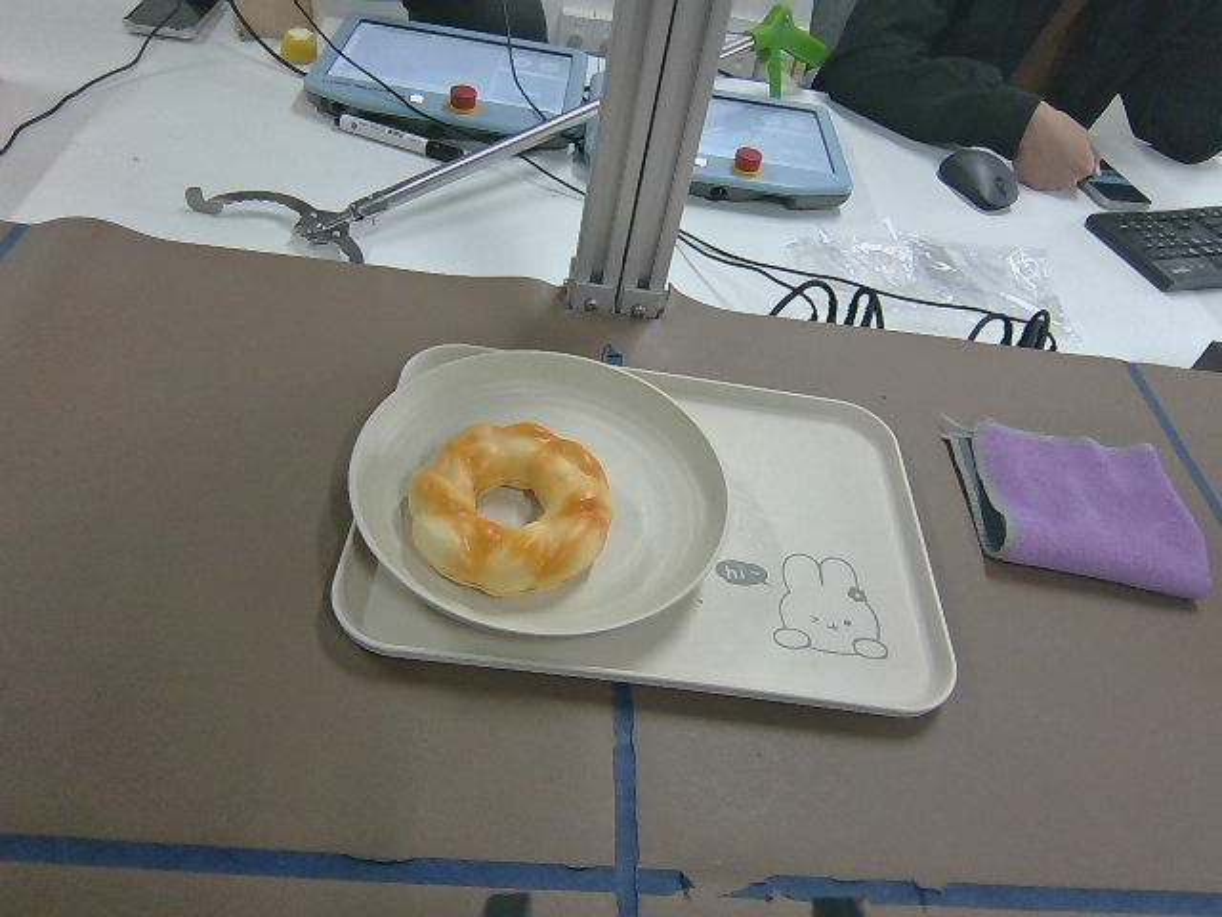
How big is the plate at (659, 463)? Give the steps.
Real span: about 19.6 cm
Opposite edges: (350, 493), (726, 493)
Span in the image = 726 - 350 = 376 px
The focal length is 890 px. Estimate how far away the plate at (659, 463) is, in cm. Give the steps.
Distance = focal length * real span / span in the image = 890 * 19.6 / 376 = 46.4 cm
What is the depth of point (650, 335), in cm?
61.0
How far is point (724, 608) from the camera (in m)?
0.456
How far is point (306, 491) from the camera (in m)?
0.469
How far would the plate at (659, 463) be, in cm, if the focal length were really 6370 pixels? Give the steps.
Distance = focal length * real span / span in the image = 6370 * 19.6 / 376 = 332.1 cm
